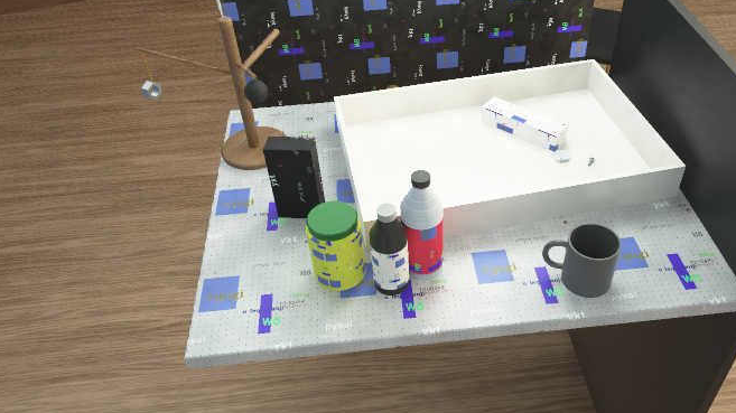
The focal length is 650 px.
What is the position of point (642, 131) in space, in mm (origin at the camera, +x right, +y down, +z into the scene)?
(552, -151, 1270)

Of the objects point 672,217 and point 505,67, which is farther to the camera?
point 505,67

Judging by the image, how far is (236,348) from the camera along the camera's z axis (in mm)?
1031

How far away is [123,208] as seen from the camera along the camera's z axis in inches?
106.45

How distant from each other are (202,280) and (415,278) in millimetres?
369

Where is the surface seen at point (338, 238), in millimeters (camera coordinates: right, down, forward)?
(-45, 51, 1016)

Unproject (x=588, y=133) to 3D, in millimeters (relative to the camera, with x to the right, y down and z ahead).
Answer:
(474, -156, 1363)

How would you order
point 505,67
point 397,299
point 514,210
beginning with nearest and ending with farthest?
point 397,299 < point 514,210 < point 505,67

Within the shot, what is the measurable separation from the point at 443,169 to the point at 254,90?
402 mm

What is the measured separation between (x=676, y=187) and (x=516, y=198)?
321 mm

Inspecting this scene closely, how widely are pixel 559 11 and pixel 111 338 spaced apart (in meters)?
1.74

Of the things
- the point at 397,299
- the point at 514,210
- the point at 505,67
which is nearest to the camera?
the point at 397,299

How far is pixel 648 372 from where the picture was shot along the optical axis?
146.1 cm

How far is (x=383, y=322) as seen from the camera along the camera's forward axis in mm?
1044

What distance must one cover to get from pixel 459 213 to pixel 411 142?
297mm

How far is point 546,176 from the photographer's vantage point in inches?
50.06

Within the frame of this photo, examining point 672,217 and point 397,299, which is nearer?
point 397,299

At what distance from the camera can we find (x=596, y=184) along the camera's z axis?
114.6cm

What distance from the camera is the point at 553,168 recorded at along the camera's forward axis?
4.224ft

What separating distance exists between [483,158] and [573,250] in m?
0.37

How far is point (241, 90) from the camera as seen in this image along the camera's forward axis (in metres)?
1.29

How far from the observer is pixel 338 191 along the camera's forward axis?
4.225 ft
